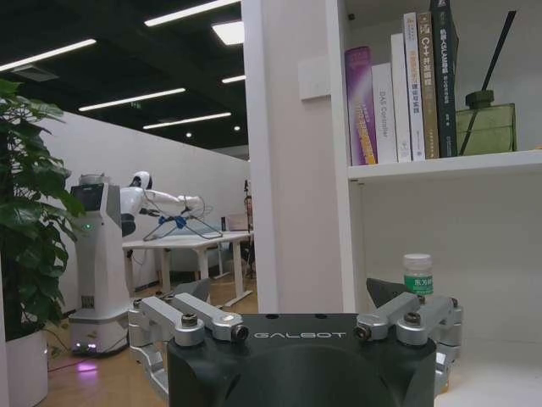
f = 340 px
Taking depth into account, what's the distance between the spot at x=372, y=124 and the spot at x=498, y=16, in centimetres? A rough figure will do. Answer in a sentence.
The spot at x=372, y=124 and the spot at x=498, y=16 sit about 37cm from each other.
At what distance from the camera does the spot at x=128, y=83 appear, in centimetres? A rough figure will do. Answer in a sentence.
Along the camera's viewing axis, the spot at x=128, y=83 is 675cm out.
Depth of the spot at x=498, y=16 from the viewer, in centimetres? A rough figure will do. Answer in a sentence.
In this image, the depth of the spot at x=498, y=16 is roughly 64cm.
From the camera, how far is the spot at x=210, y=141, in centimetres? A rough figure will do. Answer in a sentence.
Relative to the camera, the spot at x=210, y=141 sits at a depth of 707cm.
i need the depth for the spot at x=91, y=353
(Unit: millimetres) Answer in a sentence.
The depth of the spot at x=91, y=353 is 2373mm.
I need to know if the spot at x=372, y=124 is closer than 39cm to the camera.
no
